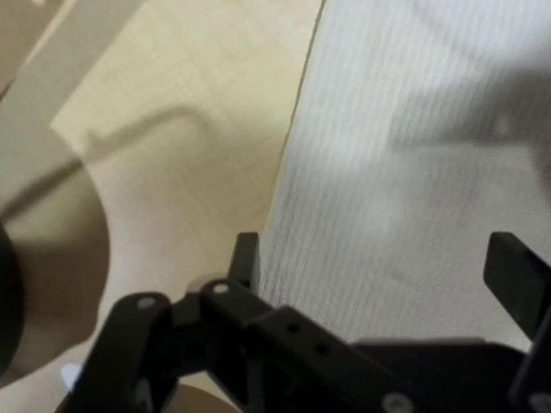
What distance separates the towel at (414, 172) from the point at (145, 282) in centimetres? 20.1 centimetres
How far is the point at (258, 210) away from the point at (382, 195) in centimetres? 8.5 centimetres
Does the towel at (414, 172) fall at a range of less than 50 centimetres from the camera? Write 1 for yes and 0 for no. 1
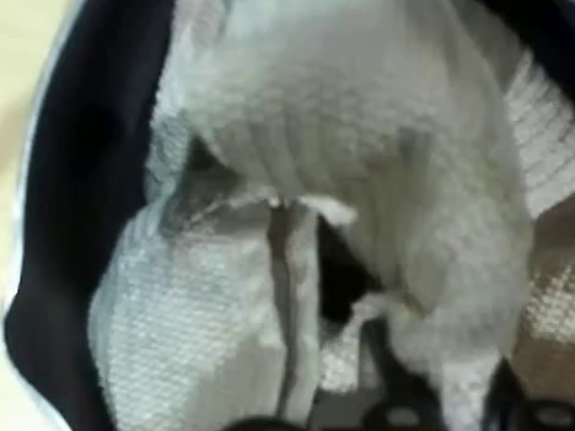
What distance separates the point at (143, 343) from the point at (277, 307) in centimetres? 2.9 centimetres
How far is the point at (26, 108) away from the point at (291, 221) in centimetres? 12.5 centimetres
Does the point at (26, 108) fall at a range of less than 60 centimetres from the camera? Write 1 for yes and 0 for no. 1
